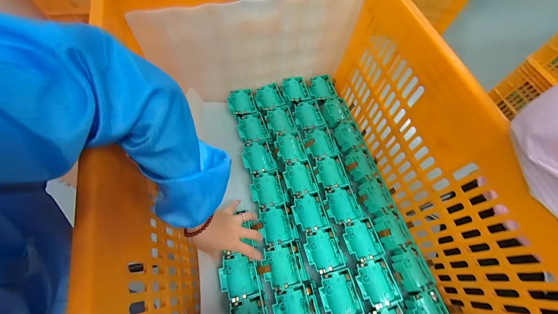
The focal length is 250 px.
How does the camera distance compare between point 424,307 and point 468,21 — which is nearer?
point 424,307

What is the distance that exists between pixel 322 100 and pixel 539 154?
16.61 inches

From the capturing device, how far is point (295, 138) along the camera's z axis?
0.56m

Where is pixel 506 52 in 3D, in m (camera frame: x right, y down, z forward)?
(1.431, -0.659, 1.558)

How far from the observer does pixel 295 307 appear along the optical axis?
0.42 meters

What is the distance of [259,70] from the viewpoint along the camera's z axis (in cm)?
57.2

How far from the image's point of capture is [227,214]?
0.43 meters

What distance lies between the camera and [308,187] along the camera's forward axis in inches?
20.03

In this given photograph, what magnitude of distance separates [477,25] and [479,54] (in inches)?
11.51

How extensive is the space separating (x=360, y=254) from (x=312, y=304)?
12.3 cm

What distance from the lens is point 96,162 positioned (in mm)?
242

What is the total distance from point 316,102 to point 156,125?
0.42 m

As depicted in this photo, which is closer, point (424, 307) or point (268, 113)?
point (424, 307)

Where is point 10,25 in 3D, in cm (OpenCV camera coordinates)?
(-19.9, -9.7, 18.4)

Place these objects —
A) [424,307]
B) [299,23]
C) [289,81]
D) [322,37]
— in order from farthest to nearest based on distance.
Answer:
[289,81]
[322,37]
[299,23]
[424,307]

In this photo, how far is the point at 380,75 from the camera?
18.64 inches

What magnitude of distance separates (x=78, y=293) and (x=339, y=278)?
37.6 cm

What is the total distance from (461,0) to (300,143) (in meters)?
1.35

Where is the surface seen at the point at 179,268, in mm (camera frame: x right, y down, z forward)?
(-162, 182, 403)

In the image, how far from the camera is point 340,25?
0.52 metres

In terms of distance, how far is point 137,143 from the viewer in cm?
27.1

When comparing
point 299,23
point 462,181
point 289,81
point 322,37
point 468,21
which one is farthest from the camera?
point 468,21
